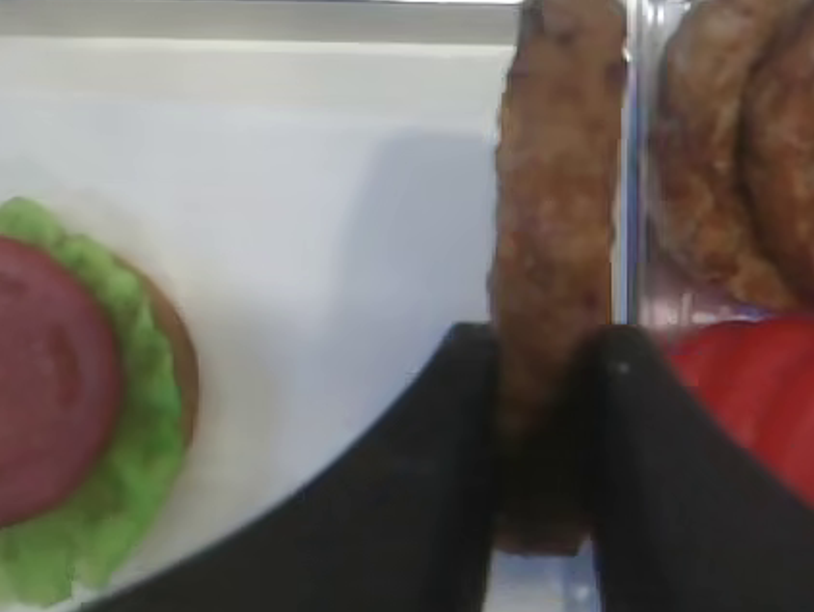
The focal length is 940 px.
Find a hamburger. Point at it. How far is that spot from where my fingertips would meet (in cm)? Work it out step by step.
Where the fingertips would meet: pixel (545, 395), depth ≈ 12.2 cm
Hamburger: pixel (62, 358), depth ≈ 26.6 cm
Ahead = object depth − fingertip depth = 26.6 − 12.2 = 14.4 cm
Right of the fingertips ≈ -13.6 cm
Down from the fingertips ≈ 1.9 cm
Distance = √(ahead² + right² + down²) = √(14.4² + (-13.6)² + 1.9²) = 19.9 cm
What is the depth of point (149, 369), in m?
0.27
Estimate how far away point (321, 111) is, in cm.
28.4
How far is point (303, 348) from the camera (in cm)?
28.7
